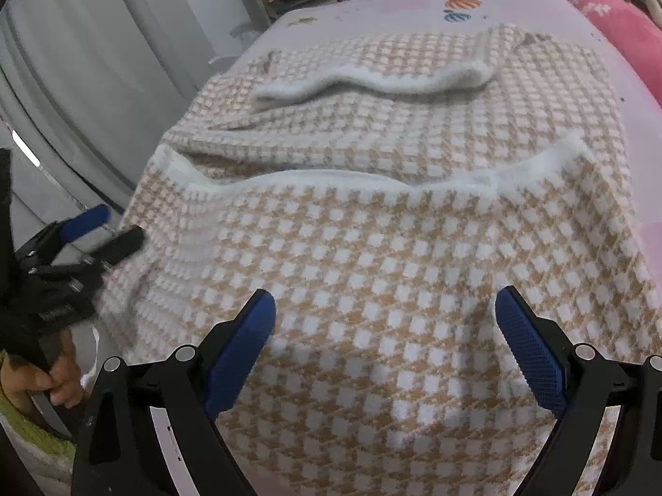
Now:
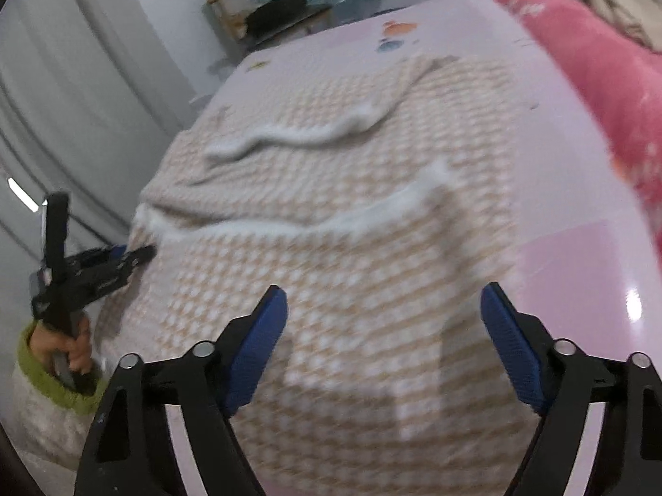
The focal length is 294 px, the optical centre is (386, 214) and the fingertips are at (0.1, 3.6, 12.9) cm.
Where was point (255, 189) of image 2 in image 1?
[333, 136]
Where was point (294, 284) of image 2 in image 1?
[397, 255]
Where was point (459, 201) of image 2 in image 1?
[601, 175]
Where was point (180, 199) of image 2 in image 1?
[218, 144]
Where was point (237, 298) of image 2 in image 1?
[315, 269]
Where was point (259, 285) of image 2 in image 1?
[347, 254]
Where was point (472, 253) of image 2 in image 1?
[620, 230]
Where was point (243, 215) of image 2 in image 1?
[319, 165]
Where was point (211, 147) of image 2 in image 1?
[264, 87]
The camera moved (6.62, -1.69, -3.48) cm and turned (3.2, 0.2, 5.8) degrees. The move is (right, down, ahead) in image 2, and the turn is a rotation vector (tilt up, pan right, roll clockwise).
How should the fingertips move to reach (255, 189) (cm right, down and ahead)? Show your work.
Match in image 1: (333, 136)
Lens distortion: too large to triangulate
Depth ≈ 21.2 cm
Right of the camera ≈ -10.2 cm
Down from the camera ≈ -1.9 cm
Offset = (right, down, depth) - fingertips = (-10.2, -1.9, 21.2) - (0.1, 3.6, 12.9) = (-10.3, -5.5, 8.3) cm
Between the fingers? no
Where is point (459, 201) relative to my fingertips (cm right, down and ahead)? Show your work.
Match in image 1: (601, 175)
Lens distortion: too large to triangulate
Depth ≈ 16.3 cm
Right of the camera = (x - centre x) × depth / focal length = (459 - 386) × 16.3 / 294 = 4.0 cm
Down from the camera = (y - centre y) × depth / focal length = (201 - 214) × 16.3 / 294 = -0.7 cm
Offset = (right, down, depth) - fingertips = (4.0, -0.7, 16.3) - (0.1, 3.6, 12.9) = (3.9, -4.3, 3.4) cm
Between the fingers? no
